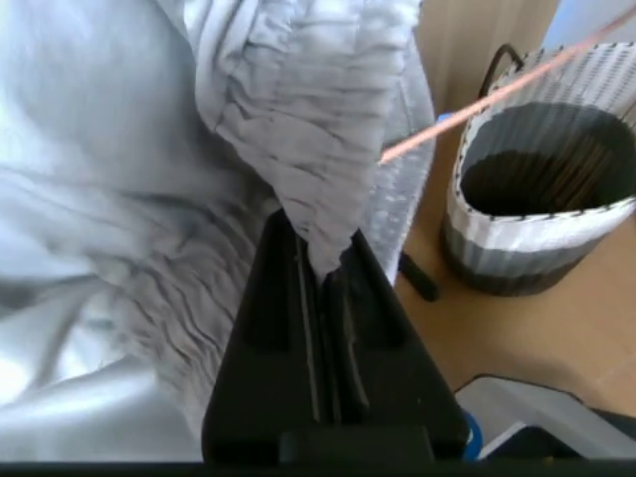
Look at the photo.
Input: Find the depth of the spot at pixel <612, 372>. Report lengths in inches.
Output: The spot at pixel <612, 372> sits about 41.6 in away.
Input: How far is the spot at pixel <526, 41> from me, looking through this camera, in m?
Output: The spot at pixel <526, 41> sits about 1.147 m away.
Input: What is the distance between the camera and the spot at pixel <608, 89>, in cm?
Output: Looks like 89.5 cm.
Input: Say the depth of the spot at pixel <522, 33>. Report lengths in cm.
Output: About 111.3 cm from the camera.
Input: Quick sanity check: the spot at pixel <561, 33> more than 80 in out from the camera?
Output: no
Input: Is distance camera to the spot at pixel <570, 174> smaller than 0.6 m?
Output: no
